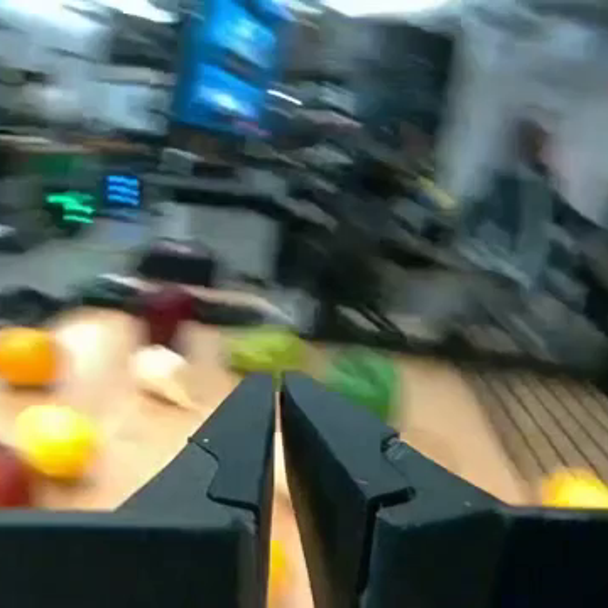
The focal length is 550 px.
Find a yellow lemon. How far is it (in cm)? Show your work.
Position in the image: (54, 429)
Edge pixels: (16, 442), (97, 442)
Size in the image = 97 - 16 = 81 px
Real size ≈ 6.5 cm
Depth = focal length * real size / size in the image = 550 * 6.5 / 81 = 44.1 cm
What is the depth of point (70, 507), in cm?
39.8
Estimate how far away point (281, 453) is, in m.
0.481
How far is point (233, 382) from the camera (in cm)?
62.9
